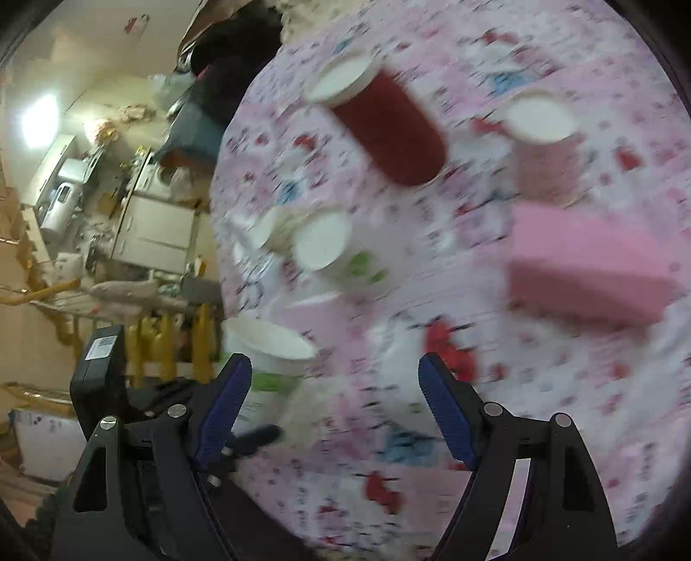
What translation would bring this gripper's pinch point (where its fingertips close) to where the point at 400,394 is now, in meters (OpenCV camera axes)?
(0.051, 0.047, 0.062)

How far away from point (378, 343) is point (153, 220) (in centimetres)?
270.1

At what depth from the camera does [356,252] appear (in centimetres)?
18.6

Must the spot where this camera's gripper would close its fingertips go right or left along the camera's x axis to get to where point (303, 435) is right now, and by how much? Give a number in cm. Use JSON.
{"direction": "left", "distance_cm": 3.2}

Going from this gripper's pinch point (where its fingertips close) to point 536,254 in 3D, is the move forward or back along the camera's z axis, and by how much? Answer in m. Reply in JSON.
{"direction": "back", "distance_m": 0.019}

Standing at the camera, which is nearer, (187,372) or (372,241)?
(372,241)

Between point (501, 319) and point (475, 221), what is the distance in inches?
3.22

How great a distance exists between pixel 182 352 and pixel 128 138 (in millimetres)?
2385

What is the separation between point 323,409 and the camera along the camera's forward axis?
0.778 ft

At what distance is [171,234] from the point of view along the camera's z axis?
2229mm

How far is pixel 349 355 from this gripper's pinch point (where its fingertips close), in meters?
0.12

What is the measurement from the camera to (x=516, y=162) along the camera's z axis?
16.8cm

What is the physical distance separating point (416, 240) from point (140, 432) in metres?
0.23

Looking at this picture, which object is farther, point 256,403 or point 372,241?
point 372,241

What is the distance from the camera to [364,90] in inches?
5.56

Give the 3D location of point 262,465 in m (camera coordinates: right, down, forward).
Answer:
(-0.084, 0.211, 0.254)

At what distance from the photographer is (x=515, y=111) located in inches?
4.40

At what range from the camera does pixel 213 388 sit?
0.275ft

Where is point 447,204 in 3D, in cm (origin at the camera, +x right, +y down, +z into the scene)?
(9.9, -7.2, 21.0)

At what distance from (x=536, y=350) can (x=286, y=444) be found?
0.813 ft

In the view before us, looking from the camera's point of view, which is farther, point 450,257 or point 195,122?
point 195,122

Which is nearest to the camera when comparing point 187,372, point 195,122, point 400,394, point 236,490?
point 400,394

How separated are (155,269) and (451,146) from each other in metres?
2.55

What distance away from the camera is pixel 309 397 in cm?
25.8

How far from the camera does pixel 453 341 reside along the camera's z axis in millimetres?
180

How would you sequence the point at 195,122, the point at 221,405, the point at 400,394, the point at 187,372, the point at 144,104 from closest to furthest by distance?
1. the point at 221,405
2. the point at 400,394
3. the point at 195,122
4. the point at 187,372
5. the point at 144,104

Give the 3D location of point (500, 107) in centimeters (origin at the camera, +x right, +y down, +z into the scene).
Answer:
(16.0, -17.3, 17.5)
